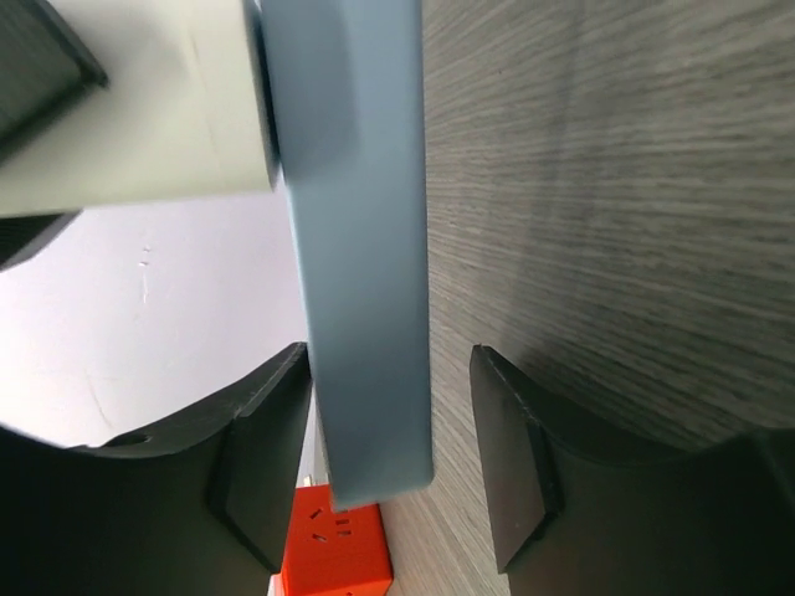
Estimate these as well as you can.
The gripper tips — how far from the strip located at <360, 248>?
5.9 cm
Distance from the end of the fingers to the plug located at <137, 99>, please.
10.0 cm
